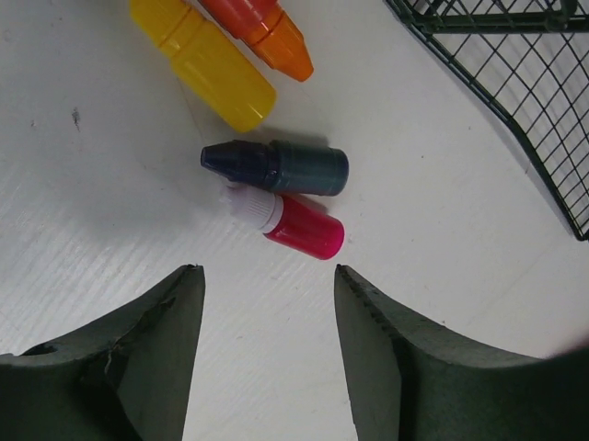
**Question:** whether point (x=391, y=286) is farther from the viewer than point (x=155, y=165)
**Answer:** yep

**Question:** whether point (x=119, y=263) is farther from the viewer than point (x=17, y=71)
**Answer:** yep

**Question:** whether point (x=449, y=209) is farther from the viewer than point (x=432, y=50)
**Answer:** yep

